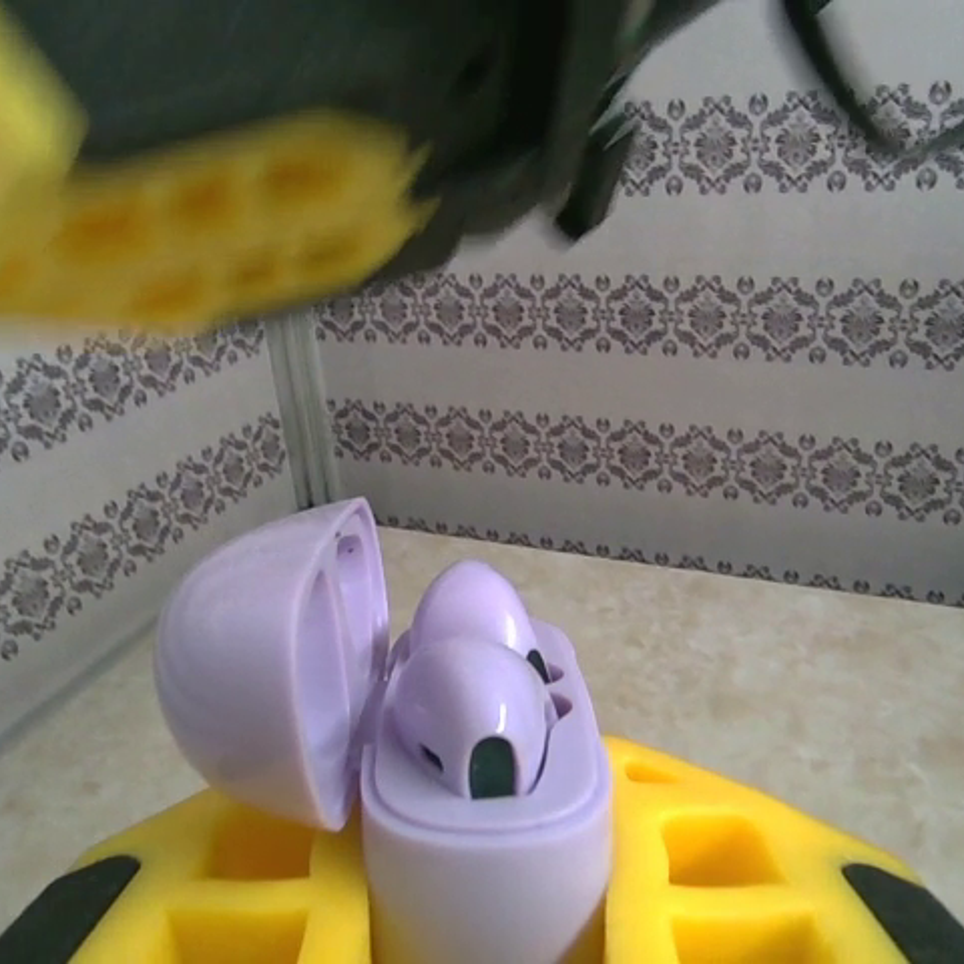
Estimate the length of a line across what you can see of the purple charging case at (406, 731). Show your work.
True span ≈ 4.1 cm
Opposite edges: (229, 544), (591, 926)
Apparent span = √((591 - 229)² + (926 - 544)²) = 526 px
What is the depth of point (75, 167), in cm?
7.5
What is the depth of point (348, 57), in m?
0.076
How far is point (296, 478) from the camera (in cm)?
87.5
